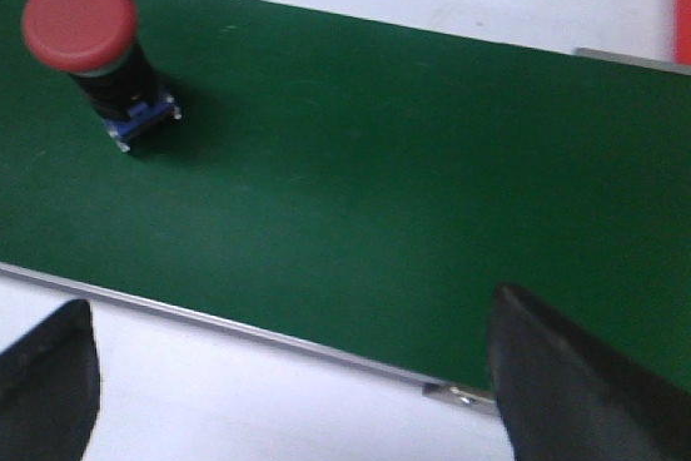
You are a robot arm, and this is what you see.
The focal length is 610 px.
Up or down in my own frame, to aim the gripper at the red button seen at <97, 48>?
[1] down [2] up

2

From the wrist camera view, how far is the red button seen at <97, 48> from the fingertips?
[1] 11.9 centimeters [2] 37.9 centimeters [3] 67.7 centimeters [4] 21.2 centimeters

1

